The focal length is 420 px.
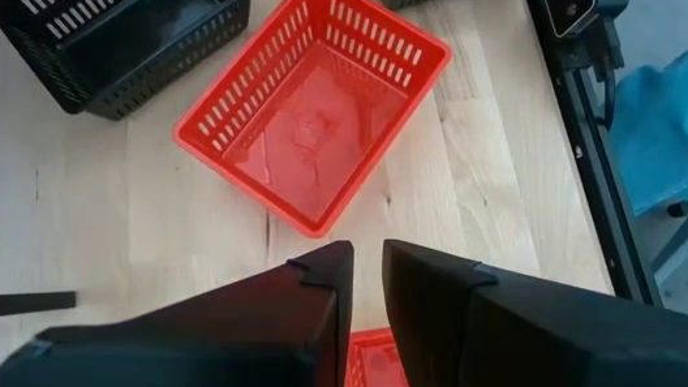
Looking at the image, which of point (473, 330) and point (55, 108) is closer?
point (473, 330)

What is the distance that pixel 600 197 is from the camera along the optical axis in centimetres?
29.9

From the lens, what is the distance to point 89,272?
26.5cm

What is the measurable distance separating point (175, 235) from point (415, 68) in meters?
0.19

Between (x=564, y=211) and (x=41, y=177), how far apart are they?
0.36 m

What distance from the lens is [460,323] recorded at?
2.57 inches

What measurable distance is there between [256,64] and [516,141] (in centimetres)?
18.5

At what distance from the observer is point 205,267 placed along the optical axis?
26.7cm

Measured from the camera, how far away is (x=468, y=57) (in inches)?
12.42

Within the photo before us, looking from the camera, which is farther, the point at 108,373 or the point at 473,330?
the point at 473,330

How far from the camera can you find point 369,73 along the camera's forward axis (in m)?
0.31

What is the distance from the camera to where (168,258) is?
268mm

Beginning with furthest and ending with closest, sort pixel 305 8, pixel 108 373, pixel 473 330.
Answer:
pixel 305 8, pixel 473 330, pixel 108 373

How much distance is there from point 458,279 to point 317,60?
0.896 ft

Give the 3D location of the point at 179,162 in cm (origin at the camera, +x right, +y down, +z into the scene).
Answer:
(-11.4, -2.2, 28.7)

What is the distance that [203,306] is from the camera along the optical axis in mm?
51

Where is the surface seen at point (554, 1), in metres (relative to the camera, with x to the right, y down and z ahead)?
(0.165, -0.151, 0.336)

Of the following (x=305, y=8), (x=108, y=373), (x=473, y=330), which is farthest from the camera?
(x=305, y=8)

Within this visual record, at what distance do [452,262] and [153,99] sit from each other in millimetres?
285

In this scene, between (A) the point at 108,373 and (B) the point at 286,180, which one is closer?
(A) the point at 108,373

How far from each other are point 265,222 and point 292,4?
0.463 ft

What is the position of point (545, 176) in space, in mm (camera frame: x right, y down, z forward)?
(136, -11, 291)

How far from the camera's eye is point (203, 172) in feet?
0.94
